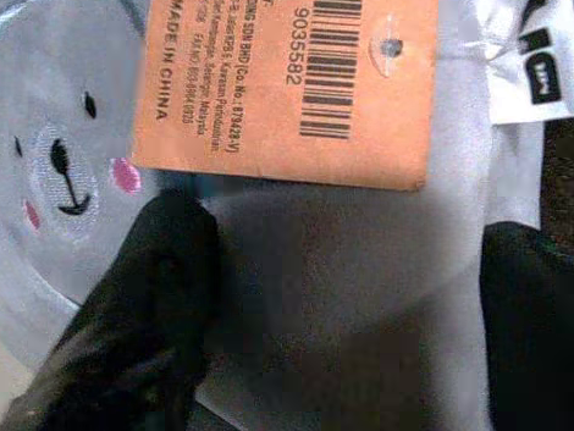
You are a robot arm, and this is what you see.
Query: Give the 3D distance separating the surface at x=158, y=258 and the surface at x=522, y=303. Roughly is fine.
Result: 57 mm
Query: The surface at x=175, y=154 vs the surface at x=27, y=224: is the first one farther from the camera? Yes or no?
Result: no
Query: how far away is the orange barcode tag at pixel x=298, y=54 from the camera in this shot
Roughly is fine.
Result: 77 mm
